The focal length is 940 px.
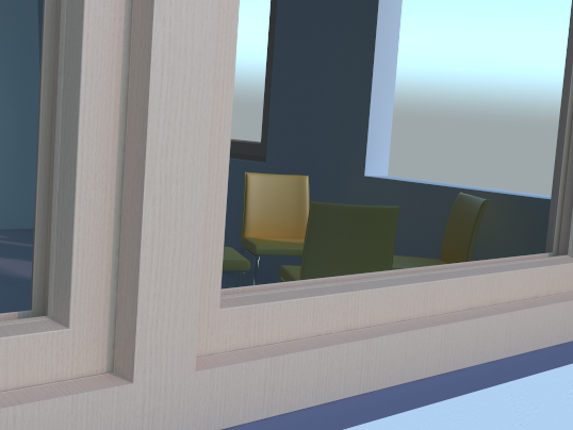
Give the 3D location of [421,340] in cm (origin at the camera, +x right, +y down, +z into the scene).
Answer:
(16, 15, 112)

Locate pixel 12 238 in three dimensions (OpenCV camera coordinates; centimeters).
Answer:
(-194, 17, 665)

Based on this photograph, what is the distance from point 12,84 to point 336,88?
305 cm

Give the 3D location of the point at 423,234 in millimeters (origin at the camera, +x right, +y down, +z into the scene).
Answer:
(697, 101, 4820)

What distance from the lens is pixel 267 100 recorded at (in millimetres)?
5649

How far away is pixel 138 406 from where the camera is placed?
82cm

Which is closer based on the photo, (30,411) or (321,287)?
(30,411)

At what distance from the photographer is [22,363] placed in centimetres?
76

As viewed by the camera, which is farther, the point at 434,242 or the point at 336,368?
the point at 434,242

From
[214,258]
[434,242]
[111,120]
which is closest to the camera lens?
[111,120]

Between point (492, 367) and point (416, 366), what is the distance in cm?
14

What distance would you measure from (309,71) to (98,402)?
4.66 m

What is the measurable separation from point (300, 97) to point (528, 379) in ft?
14.1

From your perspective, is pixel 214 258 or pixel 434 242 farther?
pixel 434 242

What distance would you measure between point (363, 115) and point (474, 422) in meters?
4.05

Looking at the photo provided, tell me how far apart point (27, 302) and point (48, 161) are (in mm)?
4005

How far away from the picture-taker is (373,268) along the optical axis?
362 centimetres

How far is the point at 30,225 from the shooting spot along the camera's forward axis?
723 cm

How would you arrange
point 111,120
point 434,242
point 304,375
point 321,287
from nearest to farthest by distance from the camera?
point 111,120 → point 304,375 → point 321,287 → point 434,242

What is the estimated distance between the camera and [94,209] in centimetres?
79

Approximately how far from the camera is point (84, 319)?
80 cm

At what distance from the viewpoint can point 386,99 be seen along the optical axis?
5.12 meters

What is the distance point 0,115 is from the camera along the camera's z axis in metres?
7.06
